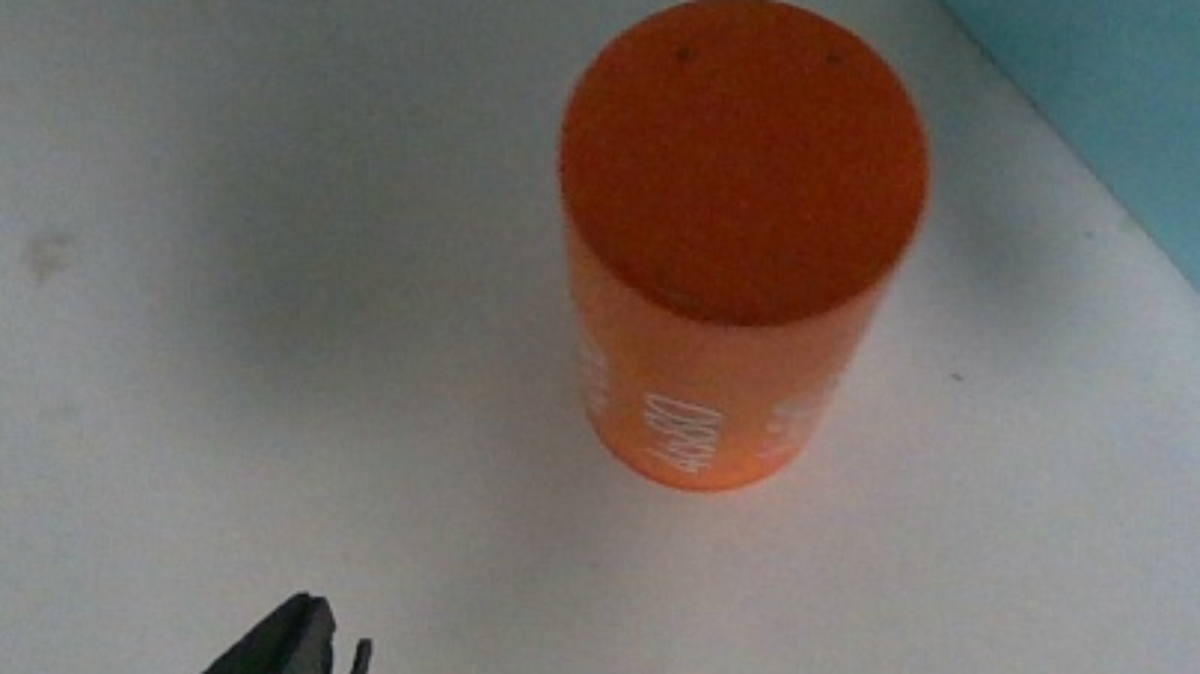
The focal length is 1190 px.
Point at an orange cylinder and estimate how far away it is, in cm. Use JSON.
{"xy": [744, 170], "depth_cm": 14.4}
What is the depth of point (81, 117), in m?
0.228
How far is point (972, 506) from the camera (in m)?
0.217
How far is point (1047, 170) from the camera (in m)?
0.239
